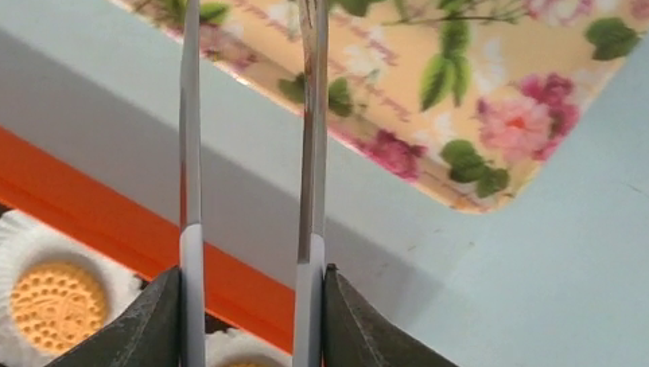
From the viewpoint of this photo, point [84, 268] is 27.2 cm away.
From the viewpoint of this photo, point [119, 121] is 26.5 cm away.
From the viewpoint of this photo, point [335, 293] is 12.5 cm away.
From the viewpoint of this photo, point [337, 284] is 13.1 cm away.
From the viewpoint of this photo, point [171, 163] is 27.2 cm away.
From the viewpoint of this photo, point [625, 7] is 26.5 cm away.
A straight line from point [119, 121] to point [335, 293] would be 17.9 cm long.
